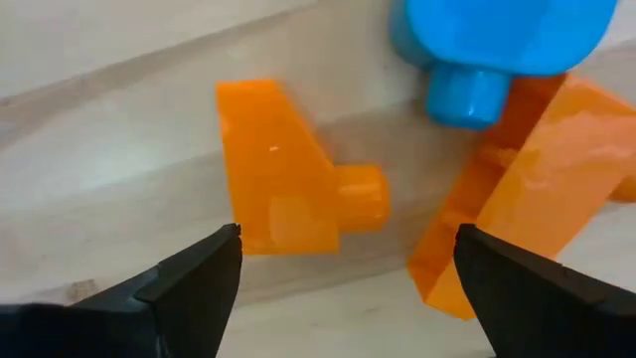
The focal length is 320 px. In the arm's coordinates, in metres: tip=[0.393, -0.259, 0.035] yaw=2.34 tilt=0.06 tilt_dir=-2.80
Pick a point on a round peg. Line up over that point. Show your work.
Round peg: at (289, 173)
Where the gripper would land: (347, 226)
Gap right in the picture ≈ -0.021 m
Gap up in the picture ≈ 0.022 m
Picture right, in the arm's axes = (cos(yaw), sin(yaw)) = (cos(2.34), sin(2.34)) = (-0.696, 0.718)
Picture up, in the arm's axes = (-sin(yaw), cos(yaw)) = (-0.718, -0.696)
Move = gap right · picture right + gap up · picture up = -0.021 · (-0.696, 0.718) + 0.022 · (-0.718, -0.696) = (-0.001, -0.030) m
Goal = tip + move = (0.393, -0.259) + (-0.001, -0.030) = (0.392, -0.289) m
Length of the move = √((-0.001)² + (-0.030)²) = 0.030 m
Already lined up (within 0.02 m)? 0.030 ≥ 0.02, so no
